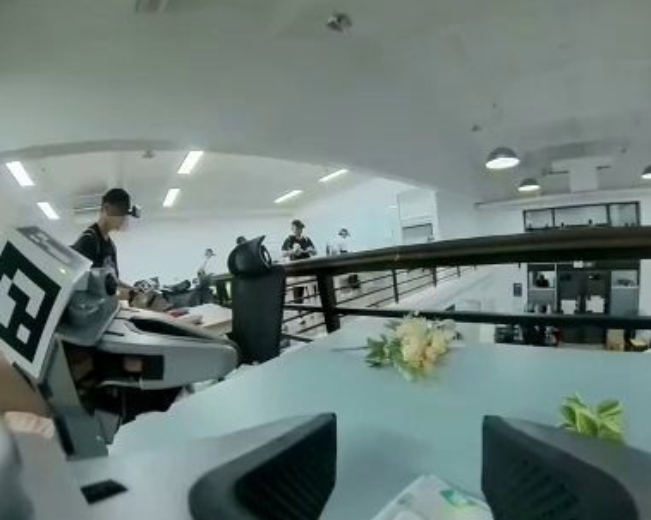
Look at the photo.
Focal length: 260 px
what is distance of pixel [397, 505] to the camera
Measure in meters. Depth: 0.156 m.
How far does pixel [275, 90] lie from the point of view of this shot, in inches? The depth is 107.1 in.
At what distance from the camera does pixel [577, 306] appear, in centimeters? I'd estimate 442.2 cm.
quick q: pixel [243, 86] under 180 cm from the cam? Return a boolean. False
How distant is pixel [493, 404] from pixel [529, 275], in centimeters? About 727.2 cm apart.
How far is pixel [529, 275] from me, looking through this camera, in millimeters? Pixel [529, 275] sits about 5466 mm away.
